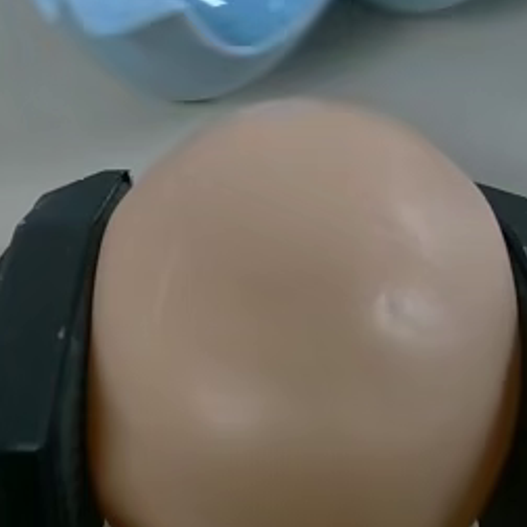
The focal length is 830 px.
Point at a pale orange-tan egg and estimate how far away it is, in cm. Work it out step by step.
Location: (302, 356)
Endpoints: (93, 307), (501, 408)
Span in pixels = √((501 - 93)² + (408 - 307)²) = 420 px
Actual span ≈ 3.5 cm
Distance = focal length × actual span / span in pixels = 830 × 3.5 / 420 = 6.9 cm
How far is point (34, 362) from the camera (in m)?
0.063
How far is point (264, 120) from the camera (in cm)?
7.9
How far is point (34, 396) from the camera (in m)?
0.061
